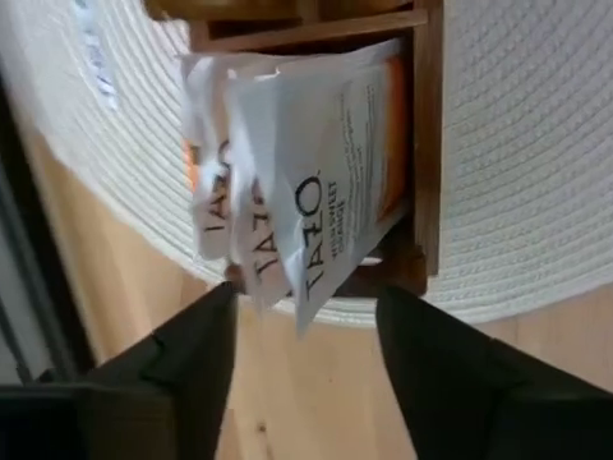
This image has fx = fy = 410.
Query: depth from camera for the spot at pixel (202,289)
A rough figure will do.
Result: 23 cm, roughly.
Query: From this vantage point, how far off is the white-orange tea sachets seen at (294,179)? A rough figure will do.
Result: Around 10 cm.
Query: What's the z-distance of the spot at pixel (115,78) from the camera? A rough figure will do.
Result: I'd say 19 cm.
